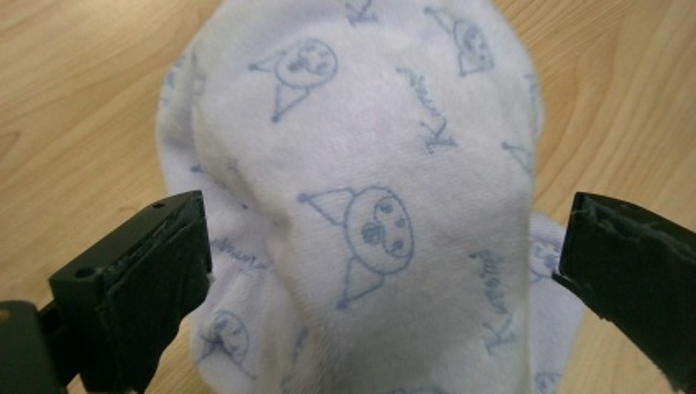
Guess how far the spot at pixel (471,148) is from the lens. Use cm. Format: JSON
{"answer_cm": 9.6}

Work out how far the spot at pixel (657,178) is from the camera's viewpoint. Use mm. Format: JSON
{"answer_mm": 207}

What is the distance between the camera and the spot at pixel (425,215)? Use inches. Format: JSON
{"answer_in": 3.0}

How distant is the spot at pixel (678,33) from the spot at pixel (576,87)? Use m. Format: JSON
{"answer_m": 0.094}

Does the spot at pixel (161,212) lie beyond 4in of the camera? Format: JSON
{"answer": false}

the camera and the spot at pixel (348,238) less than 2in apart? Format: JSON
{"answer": false}

